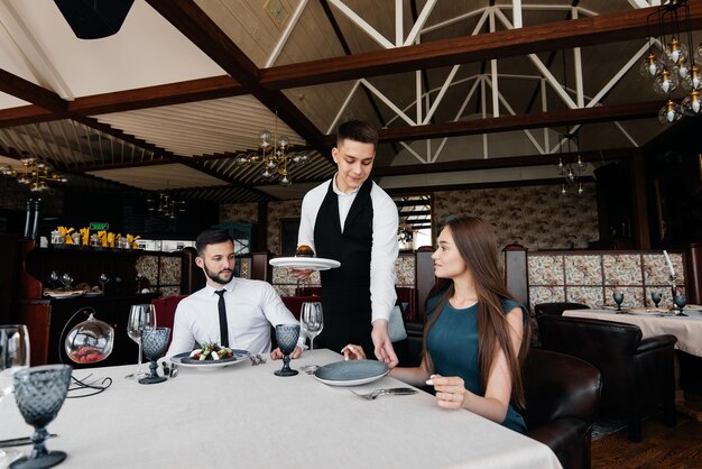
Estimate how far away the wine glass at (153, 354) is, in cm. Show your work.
Opposite edges: (156, 327), (152, 384)
True span ~ 17.7 cm
Span in pixels = sqrt((156 - 152)**2 + (384 - 327)**2) = 57 px
Focal length ~ 420 px
Distance from the camera = focal length * true span / span in pixels = 420 * 17.7 / 57 = 130.4 cm
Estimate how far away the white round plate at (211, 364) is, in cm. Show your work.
Opposite edges: (170, 361), (249, 357)
True span ~ 24.8 cm
Span in pixels = sqrt((249 - 170)**2 + (361 - 357)**2) = 79 px
Distance from the camera = focal length * true span / span in pixels = 420 * 24.8 / 79 = 131.8 cm
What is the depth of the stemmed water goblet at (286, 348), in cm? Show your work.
Opposite edges: (287, 324), (287, 376)
True span ~ 16.3 cm
Span in pixels = 376 - 324 = 52 px
Distance from the camera = focal length * true span / span in pixels = 420 * 16.3 / 52 = 131.7 cm
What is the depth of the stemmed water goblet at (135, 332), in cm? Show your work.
Opposite edges: (140, 304), (140, 378)
True span ~ 23.8 cm
Span in pixels = 378 - 304 = 74 px
Distance from the camera = focal length * true span / span in pixels = 420 * 23.8 / 74 = 135.1 cm
